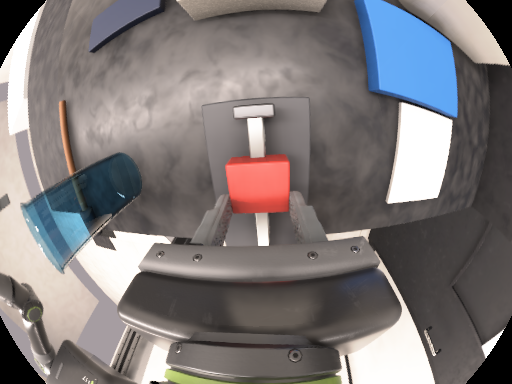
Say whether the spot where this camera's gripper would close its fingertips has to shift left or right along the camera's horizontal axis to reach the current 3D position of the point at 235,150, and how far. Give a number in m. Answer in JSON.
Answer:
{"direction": "left", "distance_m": 0.025}

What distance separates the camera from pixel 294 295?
0.049 metres

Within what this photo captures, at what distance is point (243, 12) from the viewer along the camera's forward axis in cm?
11.1

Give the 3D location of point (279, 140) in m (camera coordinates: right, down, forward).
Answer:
(0.024, -0.052, 0.166)

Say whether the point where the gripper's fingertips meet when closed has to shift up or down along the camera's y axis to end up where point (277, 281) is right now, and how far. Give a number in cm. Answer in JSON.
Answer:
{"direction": "down", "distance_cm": 2.4}

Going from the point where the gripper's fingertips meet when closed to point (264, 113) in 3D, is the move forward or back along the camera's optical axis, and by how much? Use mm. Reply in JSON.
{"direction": "back", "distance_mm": 33}

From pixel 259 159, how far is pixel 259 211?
0.049 meters

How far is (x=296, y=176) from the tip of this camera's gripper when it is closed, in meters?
0.052

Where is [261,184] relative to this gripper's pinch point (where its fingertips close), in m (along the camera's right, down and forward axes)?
(0.001, -0.016, -0.014)

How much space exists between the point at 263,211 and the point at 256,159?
49mm

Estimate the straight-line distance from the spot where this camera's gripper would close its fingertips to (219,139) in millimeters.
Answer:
76

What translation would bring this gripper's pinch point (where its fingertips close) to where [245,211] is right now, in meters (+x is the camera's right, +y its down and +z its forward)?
(-0.014, 0.009, -0.001)

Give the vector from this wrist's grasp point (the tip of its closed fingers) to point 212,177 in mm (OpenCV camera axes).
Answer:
(-53, -26, 24)

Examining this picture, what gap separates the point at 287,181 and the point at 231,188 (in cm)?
5.0

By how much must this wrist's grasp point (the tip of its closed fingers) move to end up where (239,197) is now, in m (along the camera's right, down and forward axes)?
(-0.019, -0.005, -0.008)

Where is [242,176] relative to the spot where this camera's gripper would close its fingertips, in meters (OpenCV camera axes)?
(-0.016, -0.023, -0.017)

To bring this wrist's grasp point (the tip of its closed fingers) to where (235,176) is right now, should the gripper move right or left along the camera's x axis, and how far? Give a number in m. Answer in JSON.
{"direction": "left", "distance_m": 0.022}

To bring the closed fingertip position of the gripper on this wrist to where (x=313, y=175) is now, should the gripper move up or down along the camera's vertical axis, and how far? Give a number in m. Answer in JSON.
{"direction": "up", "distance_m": 0.029}

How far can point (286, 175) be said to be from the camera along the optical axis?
14.5cm

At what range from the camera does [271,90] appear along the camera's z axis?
0.153m
